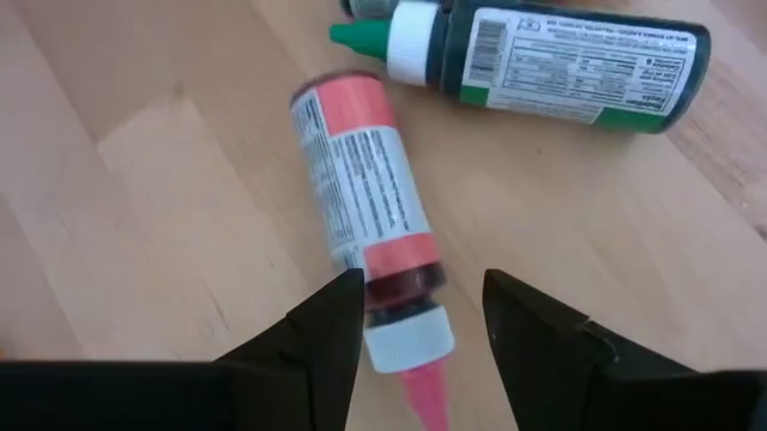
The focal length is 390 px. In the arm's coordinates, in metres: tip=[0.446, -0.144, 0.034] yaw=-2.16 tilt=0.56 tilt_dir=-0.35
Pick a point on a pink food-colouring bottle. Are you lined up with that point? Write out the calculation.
Pink food-colouring bottle: at (361, 204)
Spot straight below the gripper: (424, 288)
Error right in the image ~ -0.019 m
Error up in the image ~ 0.026 m
Image right, in the arm's axes = (cos(yaw), sin(yaw)) = (cos(-2.16), sin(-2.16)) = (-0.556, -0.831)
Image up, in the arm's axes = (-sin(yaw), cos(yaw)) = (0.831, -0.556)
Move = error right * image right + error up * image up = -0.019 * (-0.556, -0.831) + 0.026 * (0.831, -0.556) = (0.032, 0.001) m
New position = tip + move = (0.446, -0.144) + (0.032, 0.001) = (0.478, -0.143) m
Distance to move = sqrt(0.032**2 + 0.001**2) = 0.032 m
Lined up (within 0.02 m)? 0.032 >= 0.02, so no
